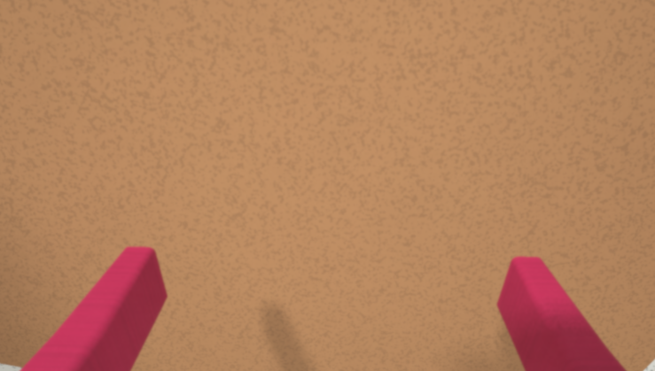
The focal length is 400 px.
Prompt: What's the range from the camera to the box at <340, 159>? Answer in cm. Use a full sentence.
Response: Relative to the camera, the box at <340, 159> sits at a depth of 11.3 centimeters.

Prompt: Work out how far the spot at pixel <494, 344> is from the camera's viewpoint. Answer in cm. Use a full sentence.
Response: The spot at pixel <494, 344> has a depth from the camera of 14.7 centimeters.

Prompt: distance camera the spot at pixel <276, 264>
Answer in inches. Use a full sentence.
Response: The distance between the lens and the spot at pixel <276, 264> is 5.2 inches.

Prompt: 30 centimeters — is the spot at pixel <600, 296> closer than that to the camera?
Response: Yes.

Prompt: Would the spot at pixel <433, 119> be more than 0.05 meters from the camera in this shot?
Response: Yes.

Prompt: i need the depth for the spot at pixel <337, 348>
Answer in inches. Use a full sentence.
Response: Along the camera's viewing axis, the spot at pixel <337, 348> is 5.9 inches out.

